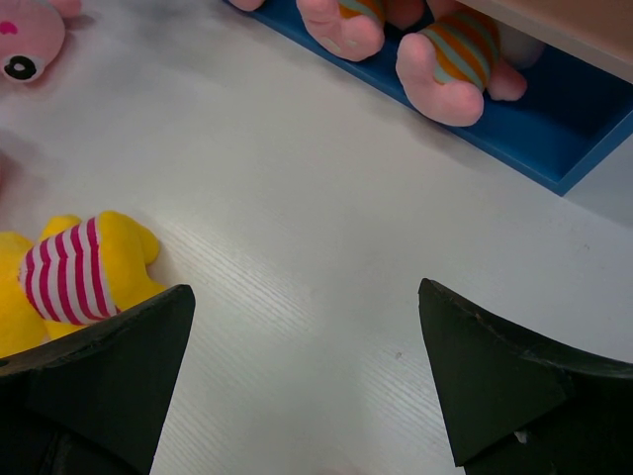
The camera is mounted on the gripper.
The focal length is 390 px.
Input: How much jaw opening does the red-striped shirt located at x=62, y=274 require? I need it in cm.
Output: ~6.0 cm
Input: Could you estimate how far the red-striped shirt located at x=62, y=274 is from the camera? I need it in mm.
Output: ~278 mm
